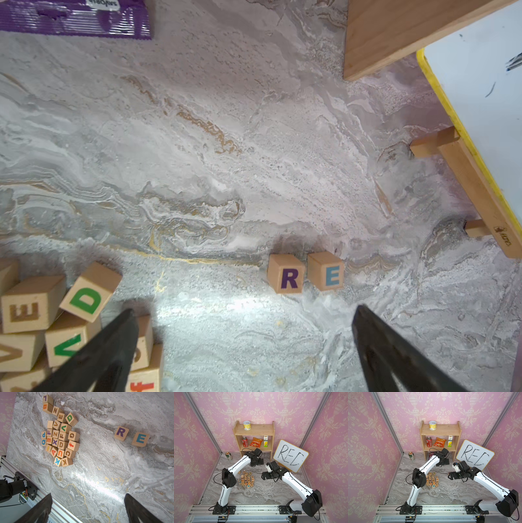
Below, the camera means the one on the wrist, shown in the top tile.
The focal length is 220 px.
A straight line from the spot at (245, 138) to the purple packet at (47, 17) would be 0.180 m long.
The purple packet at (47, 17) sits 0.157 m from the camera.
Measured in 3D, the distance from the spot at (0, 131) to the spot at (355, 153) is 0.342 m.
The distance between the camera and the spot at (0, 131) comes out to 0.164 m.
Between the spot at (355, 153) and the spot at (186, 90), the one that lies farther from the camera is the spot at (355, 153).
